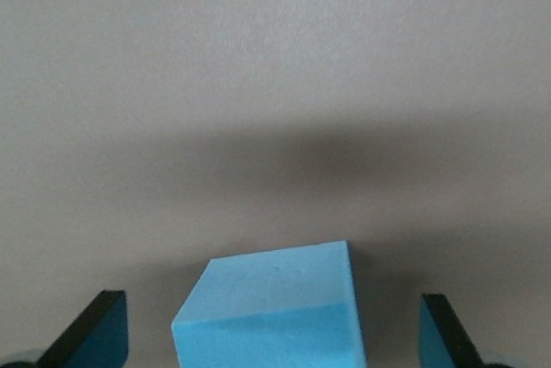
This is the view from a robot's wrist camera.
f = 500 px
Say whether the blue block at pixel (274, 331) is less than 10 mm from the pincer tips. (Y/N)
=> N.
